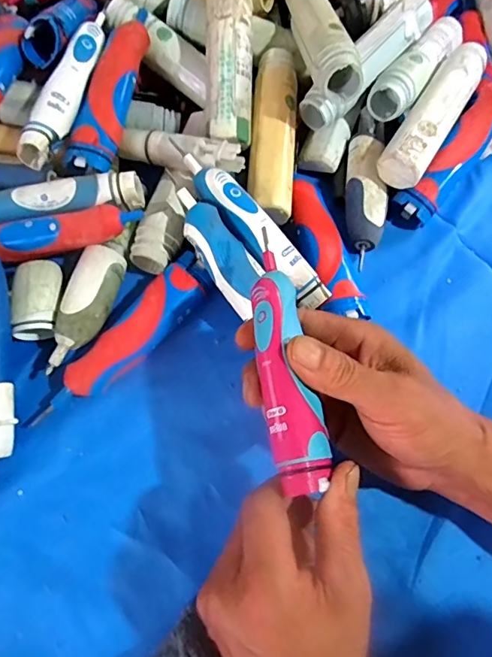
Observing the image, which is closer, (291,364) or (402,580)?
(291,364)

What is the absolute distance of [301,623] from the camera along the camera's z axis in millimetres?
219

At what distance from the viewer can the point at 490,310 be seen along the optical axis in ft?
1.216

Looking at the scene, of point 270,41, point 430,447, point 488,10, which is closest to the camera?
point 430,447

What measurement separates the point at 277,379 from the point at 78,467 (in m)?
0.161

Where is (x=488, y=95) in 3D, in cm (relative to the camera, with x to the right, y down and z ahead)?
(19.2, -18.4, 37.7)

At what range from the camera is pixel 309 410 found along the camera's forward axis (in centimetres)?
25.7

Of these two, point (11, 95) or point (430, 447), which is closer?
point (430, 447)

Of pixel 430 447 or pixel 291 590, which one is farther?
pixel 430 447

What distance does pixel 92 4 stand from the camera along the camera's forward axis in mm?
416

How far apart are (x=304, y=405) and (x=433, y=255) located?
205 mm

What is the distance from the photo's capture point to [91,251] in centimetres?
35.1

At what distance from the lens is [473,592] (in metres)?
0.299

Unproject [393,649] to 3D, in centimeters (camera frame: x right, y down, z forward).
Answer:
(8.8, 19.1, 28.3)

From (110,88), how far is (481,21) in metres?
0.359

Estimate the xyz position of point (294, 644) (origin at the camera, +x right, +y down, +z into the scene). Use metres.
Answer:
(0.022, 0.144, 0.216)

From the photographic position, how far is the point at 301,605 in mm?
222

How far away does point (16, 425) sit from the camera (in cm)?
32.5

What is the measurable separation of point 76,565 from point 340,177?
345mm

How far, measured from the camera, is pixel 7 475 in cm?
31.8

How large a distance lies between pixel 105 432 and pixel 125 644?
129 millimetres

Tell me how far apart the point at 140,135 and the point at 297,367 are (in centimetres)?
23.2

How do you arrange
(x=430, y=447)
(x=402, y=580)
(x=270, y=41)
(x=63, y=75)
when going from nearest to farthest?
(x=430, y=447) → (x=402, y=580) → (x=63, y=75) → (x=270, y=41)
